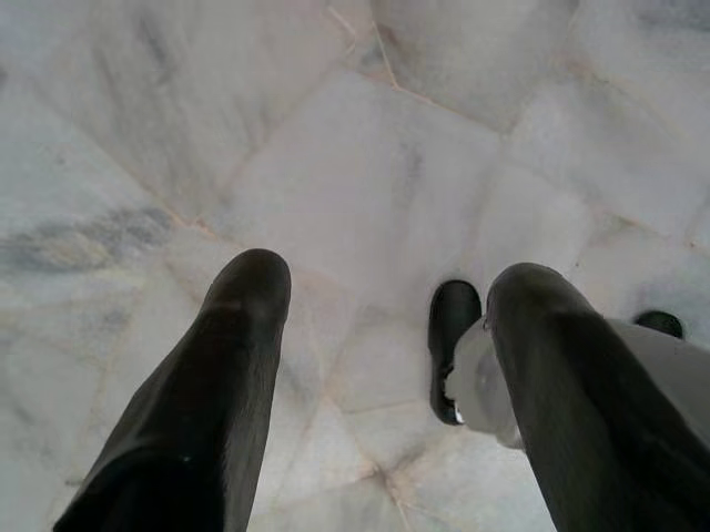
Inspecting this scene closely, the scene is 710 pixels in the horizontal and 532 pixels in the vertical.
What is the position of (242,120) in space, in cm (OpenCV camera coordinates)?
(-16.3, -21.0, 64.4)

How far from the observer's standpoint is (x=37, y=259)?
671 mm

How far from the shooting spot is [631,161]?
0.61 metres

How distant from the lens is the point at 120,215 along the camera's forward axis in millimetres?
660

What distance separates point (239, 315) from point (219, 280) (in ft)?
0.06

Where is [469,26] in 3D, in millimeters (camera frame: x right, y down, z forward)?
(158, -334, 619)

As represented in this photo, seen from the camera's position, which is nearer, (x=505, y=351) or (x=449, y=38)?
(x=505, y=351)

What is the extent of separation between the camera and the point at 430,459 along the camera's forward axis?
0.64m

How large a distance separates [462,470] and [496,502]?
67mm

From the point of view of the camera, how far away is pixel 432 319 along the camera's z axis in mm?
617

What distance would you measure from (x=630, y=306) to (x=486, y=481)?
0.32 m

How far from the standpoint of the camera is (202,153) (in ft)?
2.13

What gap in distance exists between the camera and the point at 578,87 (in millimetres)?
614

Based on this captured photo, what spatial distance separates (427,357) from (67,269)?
1.794 feet

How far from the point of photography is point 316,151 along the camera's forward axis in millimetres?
637

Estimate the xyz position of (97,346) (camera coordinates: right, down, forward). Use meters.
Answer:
(-0.386, 0.120, 0.668)

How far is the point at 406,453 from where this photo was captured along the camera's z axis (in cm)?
64.0

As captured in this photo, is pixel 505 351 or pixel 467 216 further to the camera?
pixel 467 216

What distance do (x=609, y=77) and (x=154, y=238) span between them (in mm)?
682

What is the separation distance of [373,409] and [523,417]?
0.58m
